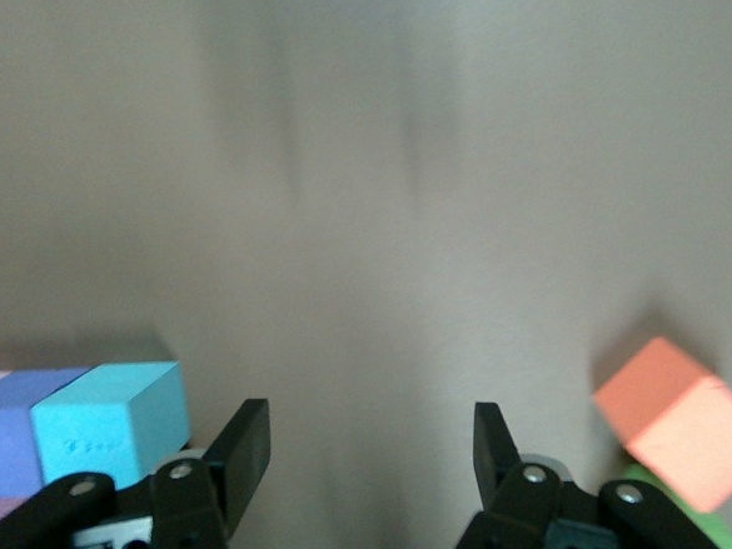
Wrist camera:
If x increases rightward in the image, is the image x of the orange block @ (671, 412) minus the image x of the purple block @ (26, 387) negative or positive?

positive

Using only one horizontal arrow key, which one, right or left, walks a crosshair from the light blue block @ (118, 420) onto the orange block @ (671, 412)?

right

